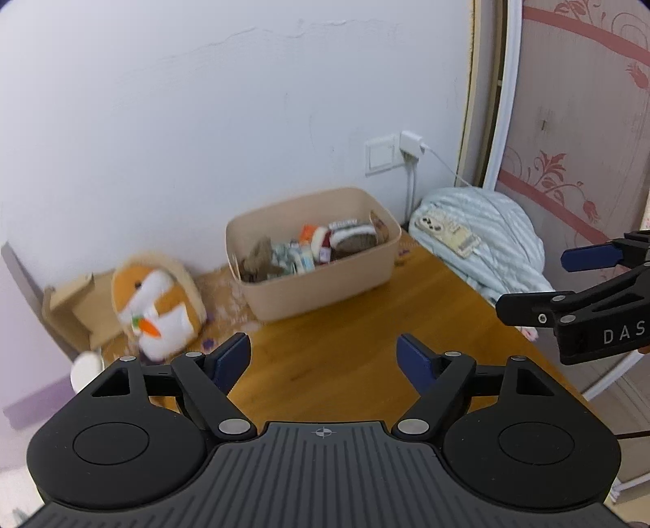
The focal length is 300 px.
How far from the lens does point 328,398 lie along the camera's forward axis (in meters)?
0.438

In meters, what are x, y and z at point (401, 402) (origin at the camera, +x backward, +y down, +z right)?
(-0.420, 0.196, 0.111)

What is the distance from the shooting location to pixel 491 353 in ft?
1.472

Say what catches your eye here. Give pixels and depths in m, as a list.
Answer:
- beige plastic bin [321, 284]: 0.507 m

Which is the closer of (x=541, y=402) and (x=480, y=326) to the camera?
(x=541, y=402)

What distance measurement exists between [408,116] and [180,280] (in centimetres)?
62.0

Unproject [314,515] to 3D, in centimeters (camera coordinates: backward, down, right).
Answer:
(-3.8, 4.0, -0.2)

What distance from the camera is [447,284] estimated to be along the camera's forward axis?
0.565m

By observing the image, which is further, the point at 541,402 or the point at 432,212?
the point at 432,212

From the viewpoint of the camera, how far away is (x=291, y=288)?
1.601 feet

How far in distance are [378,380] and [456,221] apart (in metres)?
0.468

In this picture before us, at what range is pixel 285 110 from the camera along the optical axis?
506mm

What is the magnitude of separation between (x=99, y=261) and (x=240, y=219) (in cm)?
32.1

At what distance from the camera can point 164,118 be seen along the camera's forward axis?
41.6cm

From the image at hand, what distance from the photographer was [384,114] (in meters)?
0.616

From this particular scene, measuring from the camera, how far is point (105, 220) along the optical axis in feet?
1.473

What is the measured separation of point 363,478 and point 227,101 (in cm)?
56.0

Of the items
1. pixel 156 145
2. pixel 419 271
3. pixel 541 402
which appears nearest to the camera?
pixel 541 402
